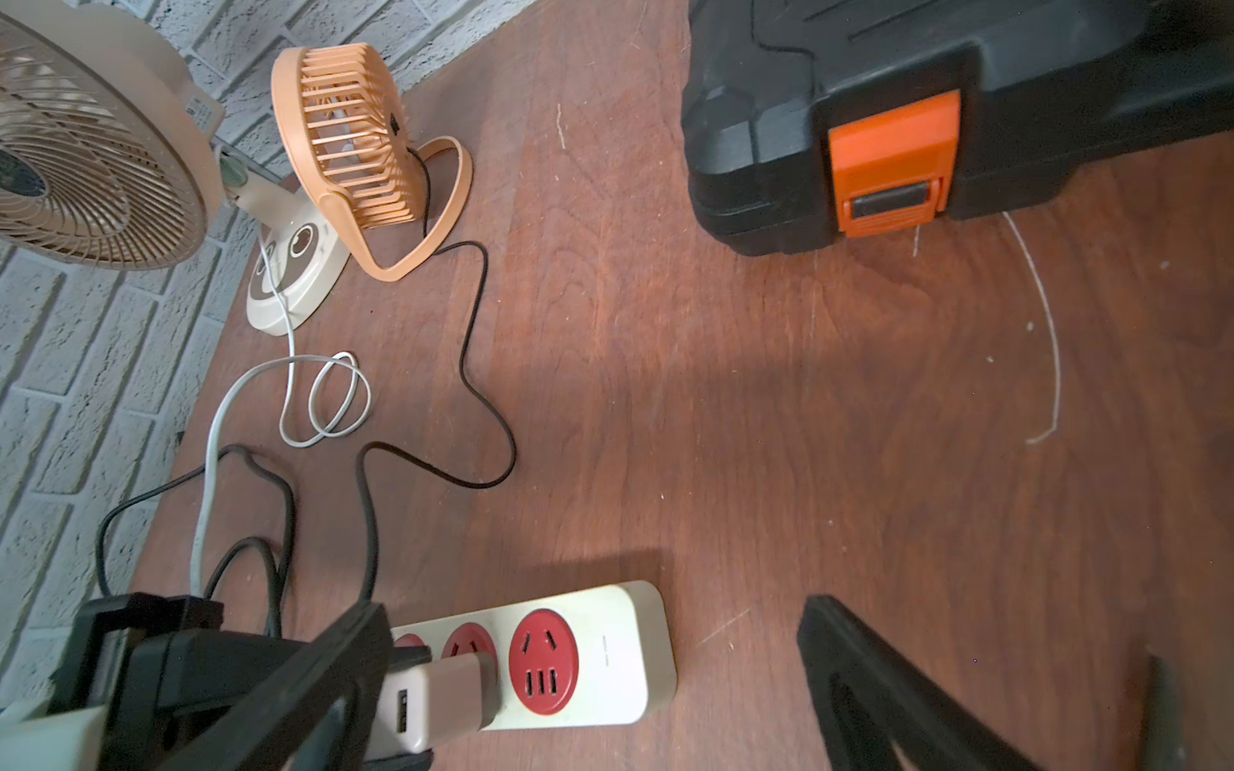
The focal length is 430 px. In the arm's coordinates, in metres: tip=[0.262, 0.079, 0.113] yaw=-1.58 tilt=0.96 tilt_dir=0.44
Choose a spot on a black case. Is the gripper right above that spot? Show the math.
Black case: at (1081, 81)
Where the gripper would land: (735, 596)
Gap right in the image ≈ 0.124 m
Gap up in the image ≈ 0.125 m
Image right, in the arm's axes = (cos(yaw), sin(yaw)) = (cos(-1.58), sin(-1.58)) = (-0.009, -1.000)
Image up, in the arm's axes = (-sin(yaw), cos(yaw)) = (1.000, -0.009)
Move = gap right × image right + gap up × image up = 0.124 × (-0.009, -1.000) + 0.125 × (1.000, -0.009) = (0.124, -0.125) m
Goal = tip + move = (0.262, 0.079) + (0.124, -0.125) = (0.386, -0.046) m
Distance to move = √(0.124² + (-0.125)²) = 0.176 m
Lined up (within 0.02 m)? 0.176 ≥ 0.02, so no
